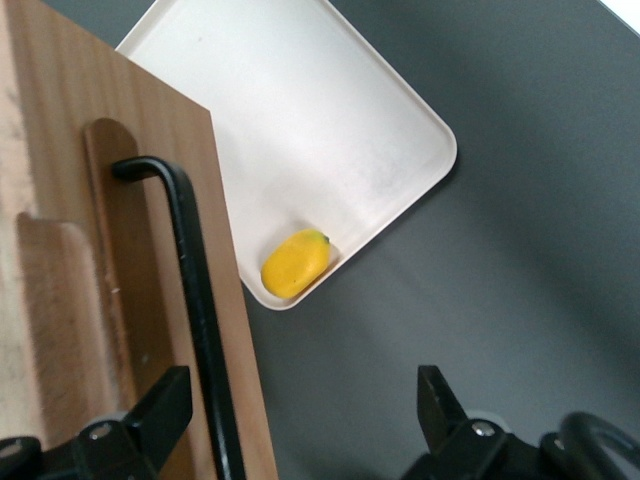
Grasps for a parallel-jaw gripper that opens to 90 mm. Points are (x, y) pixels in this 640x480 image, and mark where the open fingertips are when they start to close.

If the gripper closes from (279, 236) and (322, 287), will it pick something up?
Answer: Yes

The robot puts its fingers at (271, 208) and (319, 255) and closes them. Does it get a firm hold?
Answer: No

